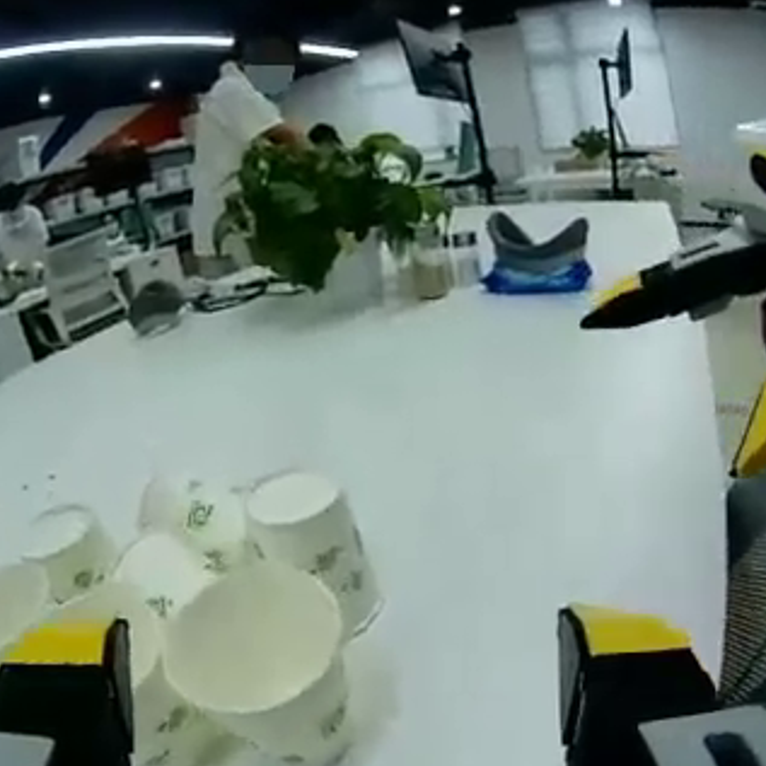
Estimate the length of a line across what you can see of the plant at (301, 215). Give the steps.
Physical size ≈ 38.5 cm
Opposite edges: (220, 220), (449, 206)
Apparent size = √((449 - 220)² + (220 - 206)²) = 229 px
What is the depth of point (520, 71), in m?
4.627
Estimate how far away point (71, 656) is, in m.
0.075
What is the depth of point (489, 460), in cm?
39.5
